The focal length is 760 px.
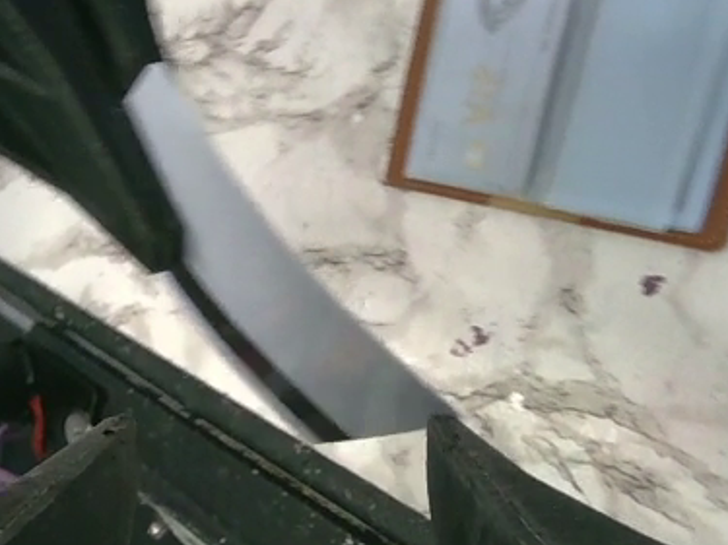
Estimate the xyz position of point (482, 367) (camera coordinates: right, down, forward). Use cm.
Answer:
(5.4, 4.4, 35.6)

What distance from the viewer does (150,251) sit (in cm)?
14.6

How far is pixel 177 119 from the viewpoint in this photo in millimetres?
144

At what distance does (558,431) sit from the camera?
1.095ft

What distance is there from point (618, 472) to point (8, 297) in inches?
19.48

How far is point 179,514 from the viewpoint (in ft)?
1.55

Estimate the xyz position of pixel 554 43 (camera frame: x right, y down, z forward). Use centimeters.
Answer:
(7.9, -9.5, 33.2)

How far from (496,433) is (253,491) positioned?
163 millimetres

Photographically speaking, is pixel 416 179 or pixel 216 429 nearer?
pixel 416 179

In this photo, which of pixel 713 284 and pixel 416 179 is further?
pixel 416 179

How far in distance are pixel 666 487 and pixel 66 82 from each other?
0.27 meters

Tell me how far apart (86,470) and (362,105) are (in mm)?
318

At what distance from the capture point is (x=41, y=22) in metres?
0.13

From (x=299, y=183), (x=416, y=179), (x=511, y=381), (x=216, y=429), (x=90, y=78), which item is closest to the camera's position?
(x=90, y=78)

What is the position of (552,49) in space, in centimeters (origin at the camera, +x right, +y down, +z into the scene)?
(7.8, -9.3, 33.3)

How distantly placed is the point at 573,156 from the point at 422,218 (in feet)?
0.27

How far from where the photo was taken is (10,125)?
16.1 centimetres

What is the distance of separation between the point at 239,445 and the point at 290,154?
17.4cm

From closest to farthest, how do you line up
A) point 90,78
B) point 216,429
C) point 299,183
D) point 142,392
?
point 90,78, point 299,183, point 216,429, point 142,392

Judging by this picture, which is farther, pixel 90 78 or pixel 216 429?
pixel 216 429

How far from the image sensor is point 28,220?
1.948 ft

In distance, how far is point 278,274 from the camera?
5.73 inches

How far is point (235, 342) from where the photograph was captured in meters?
0.16
